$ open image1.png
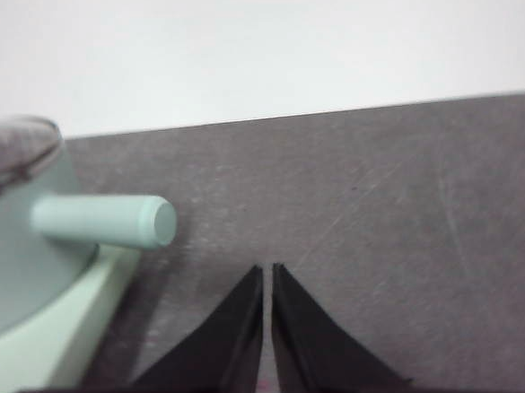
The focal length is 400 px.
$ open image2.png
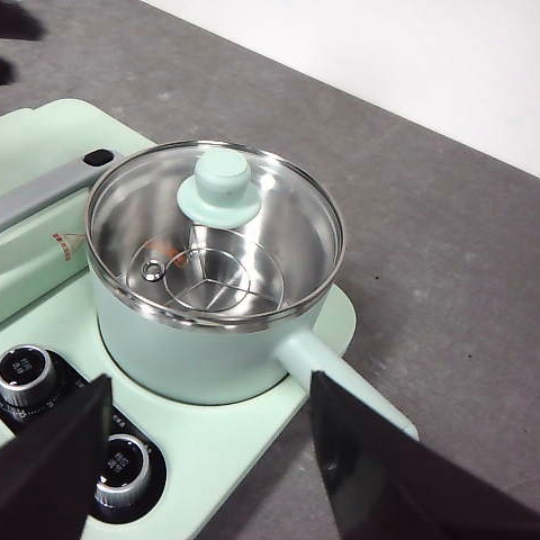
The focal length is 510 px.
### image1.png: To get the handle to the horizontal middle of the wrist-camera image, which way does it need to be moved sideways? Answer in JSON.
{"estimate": "right"}

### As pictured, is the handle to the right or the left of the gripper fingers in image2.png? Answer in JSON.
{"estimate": "left"}

